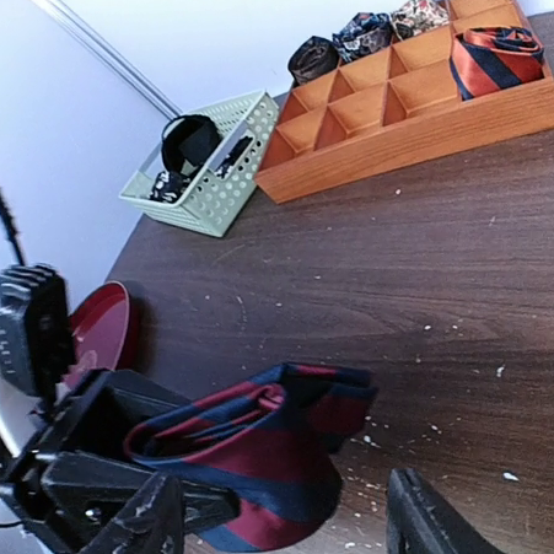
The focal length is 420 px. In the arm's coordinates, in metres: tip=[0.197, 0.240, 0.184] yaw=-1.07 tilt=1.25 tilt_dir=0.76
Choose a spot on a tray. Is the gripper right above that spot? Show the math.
Tray: at (387, 112)
Where the gripper would land: (472, 524)
Offset right in the image ~ 0.043 m, ignoring height (the point only appears left of the landing spot because of the viewpoint)
Offset up in the image ~ 0.370 m
Image right, in the arm's axes = (cos(yaw), sin(yaw)) = (cos(-1.07), sin(-1.07)) = (0.480, -0.877)
Image up, in the arm's axes = (-sin(yaw), cos(yaw)) = (0.877, 0.480)
Move = offset right * image right + offset up * image up = 0.043 * (0.480, -0.877) + 0.370 * (0.877, 0.480) = (0.345, 0.140) m
Goal = tip + move = (0.197, 0.240) + (0.345, 0.140) = (0.542, 0.380) m
Length of the move = sqrt(0.345**2 + 0.140**2) = 0.372 m
Lined up (within 0.02 m)? 0.372 >= 0.02, so no
